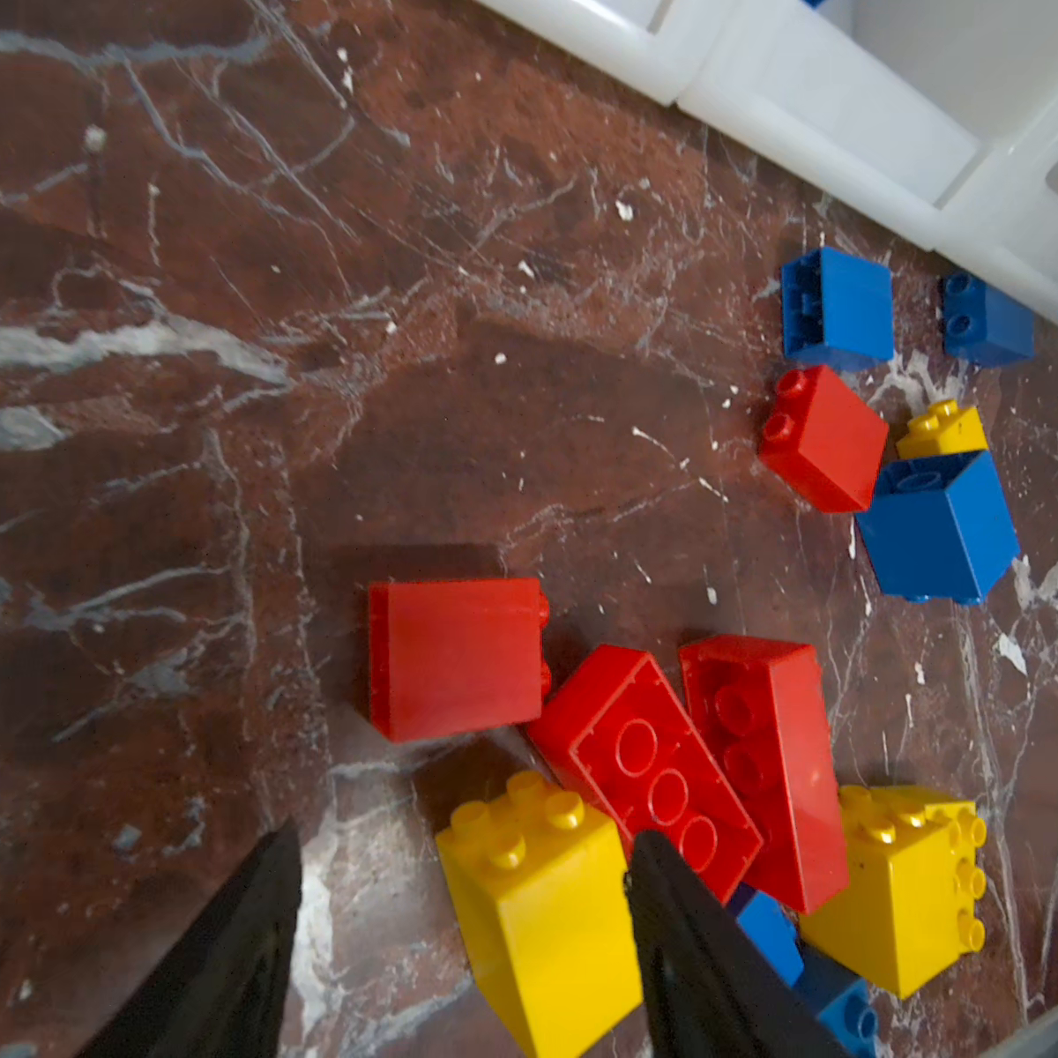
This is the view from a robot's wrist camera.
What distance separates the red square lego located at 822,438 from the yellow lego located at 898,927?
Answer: Roughly 13.7cm.
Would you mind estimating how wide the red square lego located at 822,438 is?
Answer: Roughly 4.3cm.
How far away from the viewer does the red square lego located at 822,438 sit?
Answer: Roughly 19.3cm.
